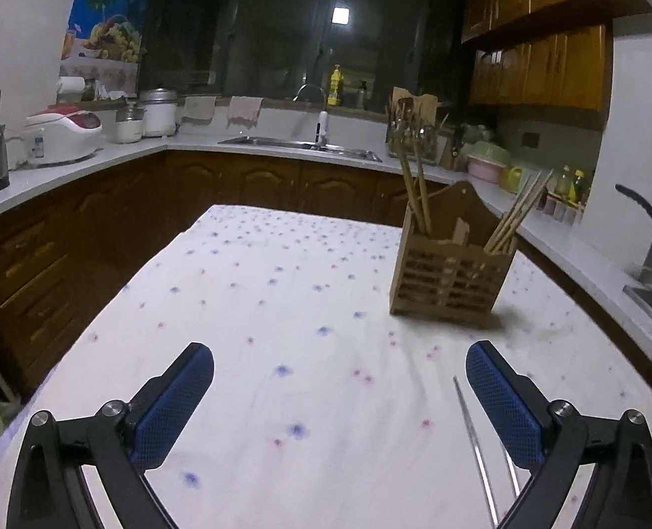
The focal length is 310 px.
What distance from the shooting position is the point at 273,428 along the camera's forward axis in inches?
8.95

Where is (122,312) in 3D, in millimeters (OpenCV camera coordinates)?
(-246, 59, 309)

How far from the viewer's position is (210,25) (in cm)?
159.5

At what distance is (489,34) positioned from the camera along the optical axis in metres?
1.175

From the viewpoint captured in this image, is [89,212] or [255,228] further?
[89,212]

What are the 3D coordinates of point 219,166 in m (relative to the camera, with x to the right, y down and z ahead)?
(-0.510, -0.462, 1.350)

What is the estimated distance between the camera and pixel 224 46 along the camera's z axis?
1682 mm

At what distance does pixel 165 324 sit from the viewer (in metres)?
0.313

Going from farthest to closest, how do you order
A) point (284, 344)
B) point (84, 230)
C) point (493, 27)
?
point (493, 27) > point (84, 230) > point (284, 344)

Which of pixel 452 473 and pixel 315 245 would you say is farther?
pixel 315 245

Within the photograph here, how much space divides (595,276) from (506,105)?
124.2 cm

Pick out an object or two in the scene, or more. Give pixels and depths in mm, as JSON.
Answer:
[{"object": "slatted wooden utensil holder", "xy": [452, 275], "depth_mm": 363}, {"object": "table", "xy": [253, 287], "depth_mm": 410}]

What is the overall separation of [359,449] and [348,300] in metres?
0.224

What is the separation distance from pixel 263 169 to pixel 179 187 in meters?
0.458

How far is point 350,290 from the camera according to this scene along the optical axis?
44.2 centimetres

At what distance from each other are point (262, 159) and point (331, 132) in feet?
2.048

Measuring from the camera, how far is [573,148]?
3.452ft

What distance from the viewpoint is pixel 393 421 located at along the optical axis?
0.246 m
